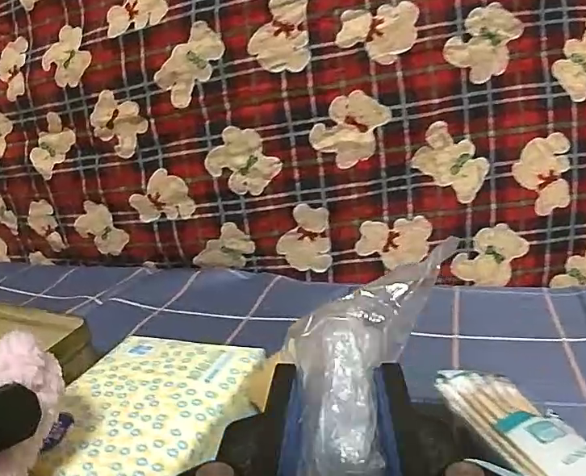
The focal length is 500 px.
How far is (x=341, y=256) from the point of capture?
0.498 m

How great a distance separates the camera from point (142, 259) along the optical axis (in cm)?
55.3

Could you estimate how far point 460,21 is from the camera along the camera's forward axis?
1.278 ft

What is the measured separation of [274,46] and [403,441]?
409 mm

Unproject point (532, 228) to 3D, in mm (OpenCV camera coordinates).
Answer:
(228, -10, 436)

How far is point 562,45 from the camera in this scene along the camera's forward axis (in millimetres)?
378

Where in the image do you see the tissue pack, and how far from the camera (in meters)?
(157, 414), 0.204 meters

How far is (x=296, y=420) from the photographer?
3.95 inches

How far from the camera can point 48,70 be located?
1.607ft

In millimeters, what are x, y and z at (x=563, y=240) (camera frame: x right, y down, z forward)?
(261, 2, 429)

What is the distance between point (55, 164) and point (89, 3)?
18.8 centimetres

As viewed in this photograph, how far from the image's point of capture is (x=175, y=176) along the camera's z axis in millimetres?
499

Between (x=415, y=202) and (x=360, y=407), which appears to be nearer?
(x=360, y=407)

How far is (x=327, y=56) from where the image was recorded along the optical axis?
1.399ft

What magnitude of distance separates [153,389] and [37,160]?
1.409ft

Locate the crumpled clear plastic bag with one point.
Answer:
(351, 388)

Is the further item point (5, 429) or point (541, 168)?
point (541, 168)

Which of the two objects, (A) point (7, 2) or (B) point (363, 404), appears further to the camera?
(A) point (7, 2)

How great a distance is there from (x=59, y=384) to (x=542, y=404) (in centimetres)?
26.7
